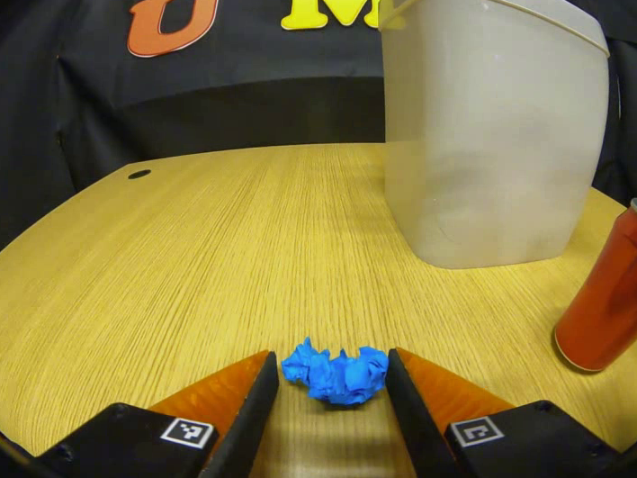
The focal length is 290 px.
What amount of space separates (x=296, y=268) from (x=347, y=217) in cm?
9.9

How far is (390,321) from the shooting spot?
17.2 centimetres

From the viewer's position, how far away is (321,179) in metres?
0.39

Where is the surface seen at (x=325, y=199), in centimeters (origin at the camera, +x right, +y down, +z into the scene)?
(0.8, -5.3, 33.3)

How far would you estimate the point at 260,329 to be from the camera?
0.17 meters

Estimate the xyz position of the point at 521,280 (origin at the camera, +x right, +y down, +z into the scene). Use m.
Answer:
(0.169, 0.039, 0.195)

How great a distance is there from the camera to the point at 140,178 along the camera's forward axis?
18.06 inches

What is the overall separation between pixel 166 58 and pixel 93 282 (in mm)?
590

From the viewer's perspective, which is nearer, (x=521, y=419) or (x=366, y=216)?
(x=521, y=419)

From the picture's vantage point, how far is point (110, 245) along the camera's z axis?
0.844 feet

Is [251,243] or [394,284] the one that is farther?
[251,243]

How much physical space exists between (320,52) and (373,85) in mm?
140

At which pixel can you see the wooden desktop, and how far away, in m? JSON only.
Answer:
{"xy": [194, 270], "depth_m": 0.222}

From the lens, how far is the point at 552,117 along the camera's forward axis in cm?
13.2

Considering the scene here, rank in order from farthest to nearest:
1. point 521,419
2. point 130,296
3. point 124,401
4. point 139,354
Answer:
point 130,296 → point 139,354 → point 124,401 → point 521,419

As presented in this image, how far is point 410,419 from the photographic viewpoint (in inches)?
3.47

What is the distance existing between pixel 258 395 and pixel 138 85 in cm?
73.7

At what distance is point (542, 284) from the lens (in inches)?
7.34
